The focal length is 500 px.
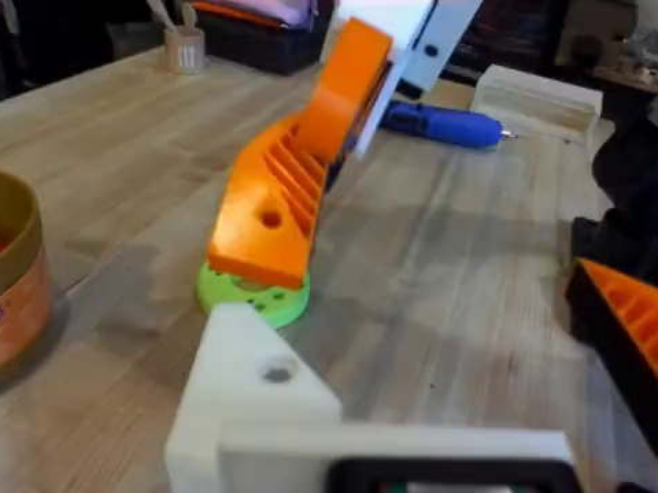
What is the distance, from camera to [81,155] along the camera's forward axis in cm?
55.3

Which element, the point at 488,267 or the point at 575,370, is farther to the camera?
the point at 488,267

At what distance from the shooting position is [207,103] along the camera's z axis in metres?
0.704

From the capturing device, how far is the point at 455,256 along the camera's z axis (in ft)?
1.605

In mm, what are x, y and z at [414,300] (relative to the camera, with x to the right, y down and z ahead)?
(74, 47, 430)

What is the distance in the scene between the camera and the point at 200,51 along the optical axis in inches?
30.45

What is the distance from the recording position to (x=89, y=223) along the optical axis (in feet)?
1.506

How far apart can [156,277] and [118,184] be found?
156mm

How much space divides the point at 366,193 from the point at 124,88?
39.8 centimetres

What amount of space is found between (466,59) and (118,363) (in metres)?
1.661

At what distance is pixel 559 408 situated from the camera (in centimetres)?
35.7

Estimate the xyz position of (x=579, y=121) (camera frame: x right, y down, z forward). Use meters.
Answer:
(0.388, -0.194, 0.767)

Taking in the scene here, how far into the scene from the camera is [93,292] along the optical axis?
39.2cm

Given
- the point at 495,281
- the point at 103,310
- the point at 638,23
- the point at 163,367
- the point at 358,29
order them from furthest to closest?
the point at 638,23
the point at 495,281
the point at 103,310
the point at 163,367
the point at 358,29

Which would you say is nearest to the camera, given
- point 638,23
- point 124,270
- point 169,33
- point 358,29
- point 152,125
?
point 358,29

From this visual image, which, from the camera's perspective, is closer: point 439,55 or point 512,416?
point 439,55

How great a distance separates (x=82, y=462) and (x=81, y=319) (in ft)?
0.379

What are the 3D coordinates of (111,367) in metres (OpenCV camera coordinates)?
(-0.146, 0.081, 0.337)

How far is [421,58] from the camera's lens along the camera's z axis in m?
0.273

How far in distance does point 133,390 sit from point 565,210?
1.666ft

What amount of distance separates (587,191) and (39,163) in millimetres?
647

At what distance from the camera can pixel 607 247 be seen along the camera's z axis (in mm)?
448

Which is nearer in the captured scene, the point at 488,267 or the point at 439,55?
the point at 439,55
